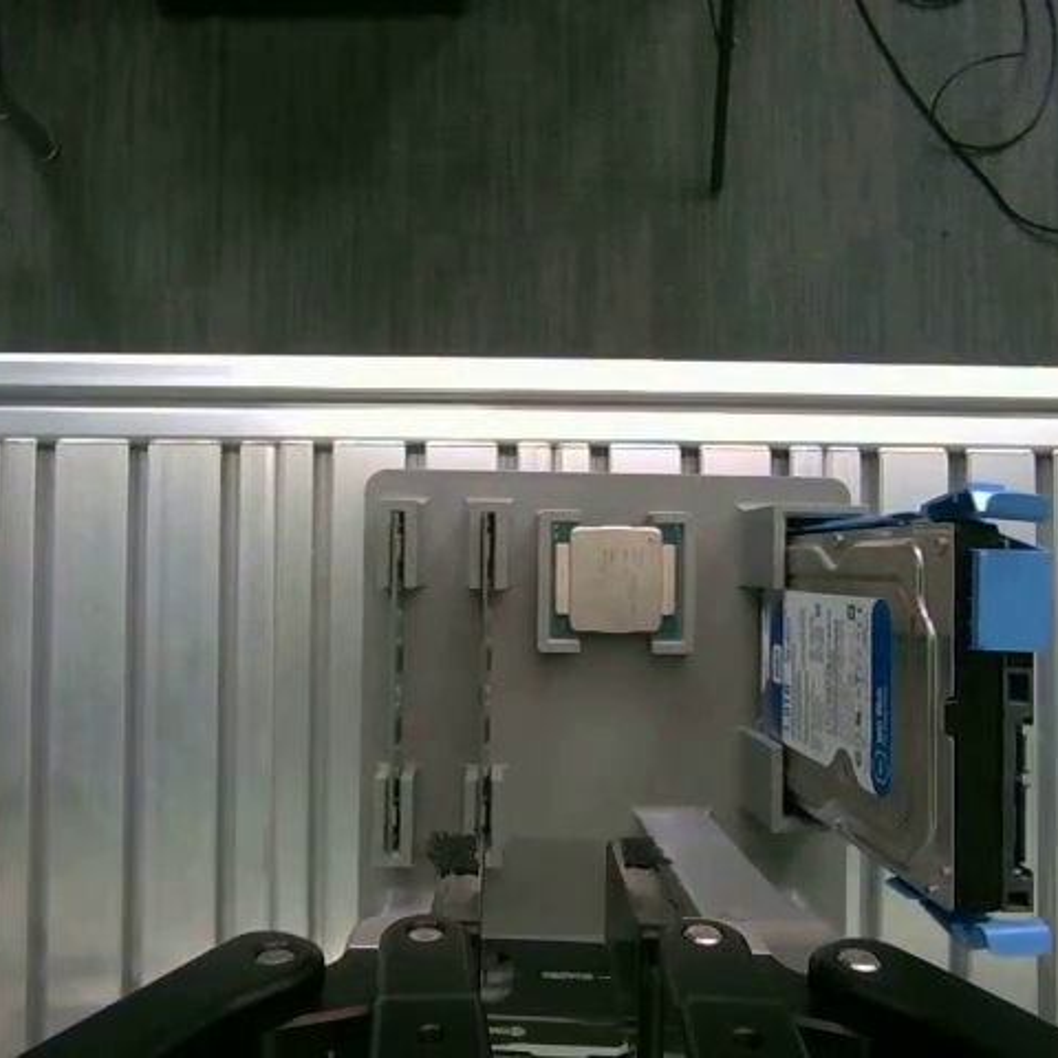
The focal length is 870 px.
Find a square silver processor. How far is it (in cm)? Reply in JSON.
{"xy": [616, 571], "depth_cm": 35.6}
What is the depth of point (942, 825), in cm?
22.5
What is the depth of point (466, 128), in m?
1.232
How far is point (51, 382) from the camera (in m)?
0.372
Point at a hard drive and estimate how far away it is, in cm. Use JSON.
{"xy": [898, 721], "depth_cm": 24.7}
